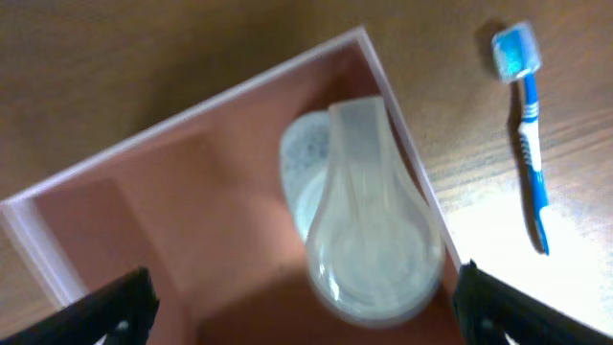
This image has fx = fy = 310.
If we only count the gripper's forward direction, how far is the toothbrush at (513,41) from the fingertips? around 17.2 cm
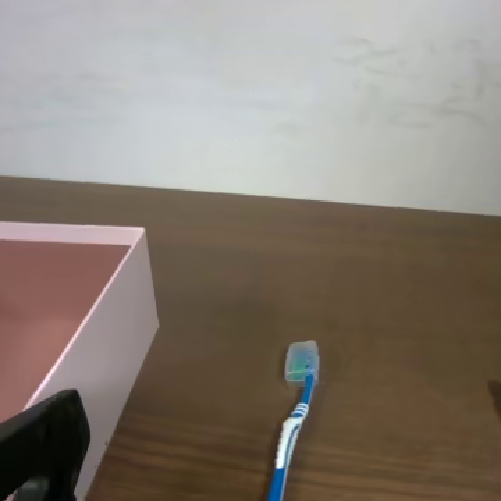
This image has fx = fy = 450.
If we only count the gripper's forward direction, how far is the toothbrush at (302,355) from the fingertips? around 20.4 cm
